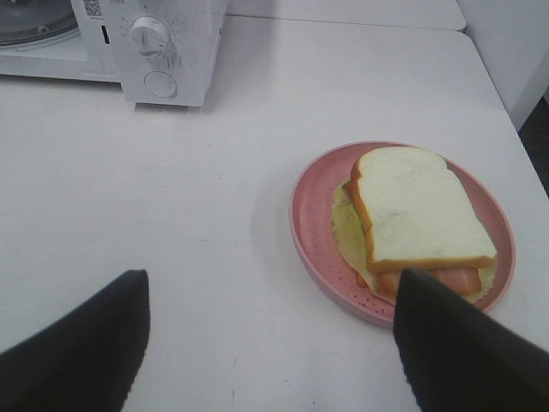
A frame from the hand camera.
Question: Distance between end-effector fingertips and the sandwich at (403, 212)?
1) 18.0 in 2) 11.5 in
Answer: 2)

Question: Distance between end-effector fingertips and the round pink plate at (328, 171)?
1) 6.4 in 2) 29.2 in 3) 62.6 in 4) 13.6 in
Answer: 4)

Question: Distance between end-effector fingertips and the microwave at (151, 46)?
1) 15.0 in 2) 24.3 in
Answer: 1)

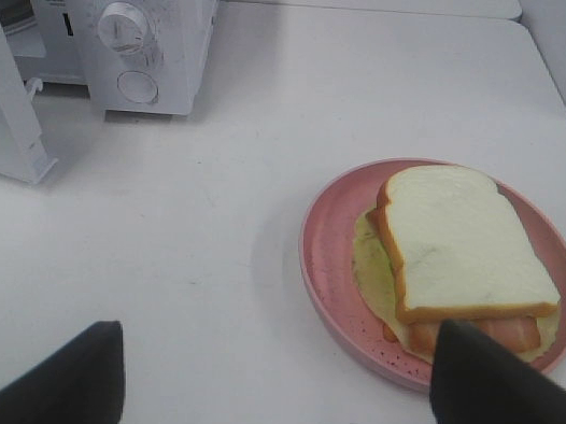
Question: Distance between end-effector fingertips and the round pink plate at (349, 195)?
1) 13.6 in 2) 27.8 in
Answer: 1)

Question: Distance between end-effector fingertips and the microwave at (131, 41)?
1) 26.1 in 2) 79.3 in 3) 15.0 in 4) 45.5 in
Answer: 3)

